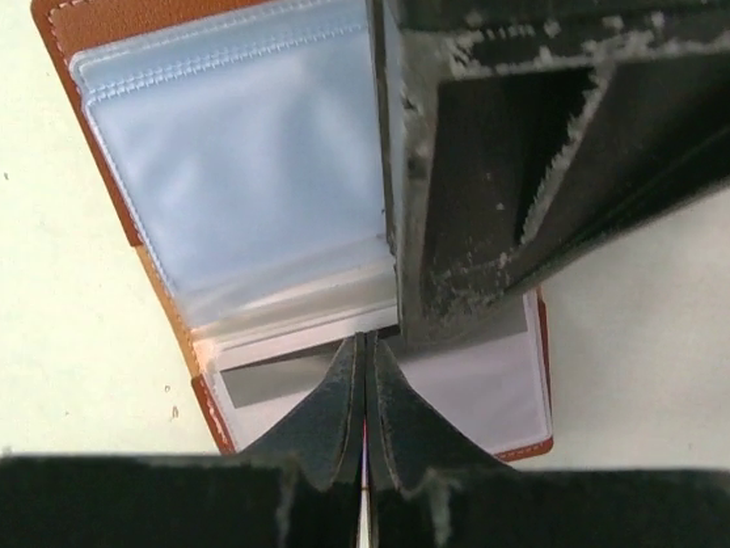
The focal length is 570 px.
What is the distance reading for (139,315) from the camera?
157 millimetres

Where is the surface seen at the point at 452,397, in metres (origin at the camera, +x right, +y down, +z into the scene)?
(0.025, 0.035, 0.160)

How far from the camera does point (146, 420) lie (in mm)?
171

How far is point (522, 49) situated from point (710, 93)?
0.042 m

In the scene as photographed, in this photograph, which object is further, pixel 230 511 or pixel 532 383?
pixel 532 383

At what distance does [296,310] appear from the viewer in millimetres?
150

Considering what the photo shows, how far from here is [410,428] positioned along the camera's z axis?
8.5cm

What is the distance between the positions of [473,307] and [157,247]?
7.7 cm

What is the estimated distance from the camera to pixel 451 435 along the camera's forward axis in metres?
0.082

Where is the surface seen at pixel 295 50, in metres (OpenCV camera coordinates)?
(-0.016, -0.050, 0.127)

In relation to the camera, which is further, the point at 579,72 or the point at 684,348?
the point at 684,348

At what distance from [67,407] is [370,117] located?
0.122m

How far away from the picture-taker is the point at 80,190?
141 mm

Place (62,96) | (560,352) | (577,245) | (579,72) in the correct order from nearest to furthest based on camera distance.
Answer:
(579,72), (577,245), (62,96), (560,352)

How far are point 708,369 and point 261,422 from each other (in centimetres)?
14.9

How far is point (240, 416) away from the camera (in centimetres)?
15.6

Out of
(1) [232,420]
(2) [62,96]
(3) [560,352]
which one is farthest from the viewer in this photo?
(3) [560,352]

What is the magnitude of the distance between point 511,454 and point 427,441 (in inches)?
4.11

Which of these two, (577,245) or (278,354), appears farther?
(278,354)

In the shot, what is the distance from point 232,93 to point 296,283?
49 millimetres

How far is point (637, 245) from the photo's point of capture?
6.53 inches

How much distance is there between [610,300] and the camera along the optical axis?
173 millimetres

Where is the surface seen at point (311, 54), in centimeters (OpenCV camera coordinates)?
(-1.2, -4.9, 12.7)
